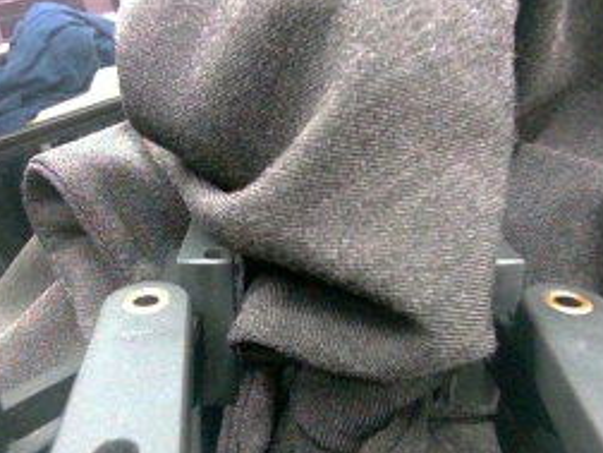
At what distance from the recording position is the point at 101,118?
1085 millimetres

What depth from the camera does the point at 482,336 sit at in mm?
73

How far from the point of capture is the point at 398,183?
0.244 ft

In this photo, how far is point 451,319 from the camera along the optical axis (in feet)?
0.235

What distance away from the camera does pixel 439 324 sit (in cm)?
7.2

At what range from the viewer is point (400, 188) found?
74 millimetres
